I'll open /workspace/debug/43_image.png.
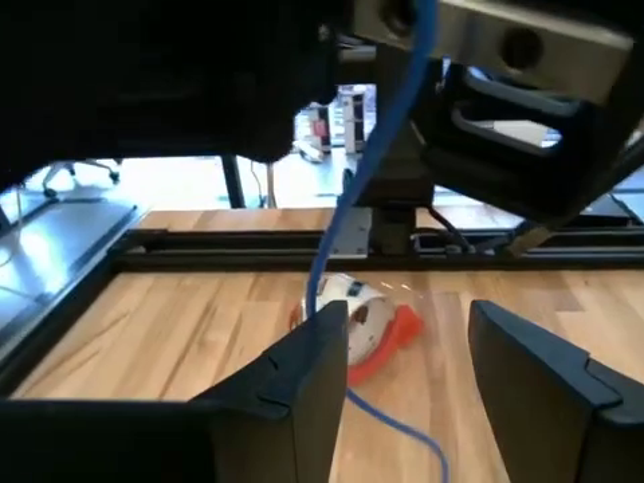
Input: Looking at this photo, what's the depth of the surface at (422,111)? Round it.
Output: Approx. 9cm
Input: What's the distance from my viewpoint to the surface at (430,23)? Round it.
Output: Approx. 7cm
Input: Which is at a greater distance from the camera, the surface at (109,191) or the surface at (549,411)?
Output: The surface at (109,191)
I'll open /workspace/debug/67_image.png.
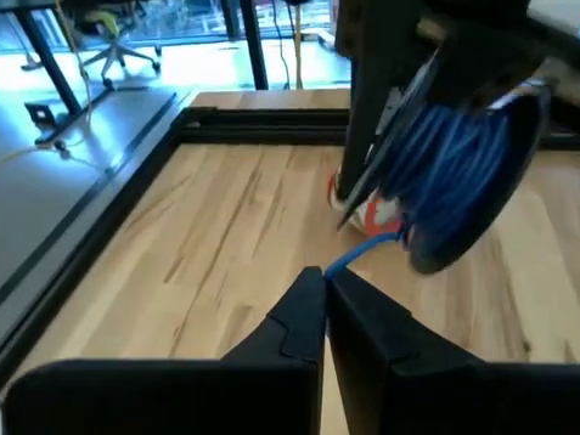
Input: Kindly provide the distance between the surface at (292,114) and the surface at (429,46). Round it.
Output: Approx. 47cm
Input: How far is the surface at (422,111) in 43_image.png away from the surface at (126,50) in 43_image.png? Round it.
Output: Approx. 6cm
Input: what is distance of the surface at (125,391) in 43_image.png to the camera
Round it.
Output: Approx. 41cm
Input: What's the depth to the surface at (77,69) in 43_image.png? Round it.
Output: Approx. 7cm
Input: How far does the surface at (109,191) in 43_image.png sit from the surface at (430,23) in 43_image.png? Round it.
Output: Approx. 326cm
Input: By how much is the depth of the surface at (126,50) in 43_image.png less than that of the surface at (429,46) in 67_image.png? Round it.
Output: 8cm
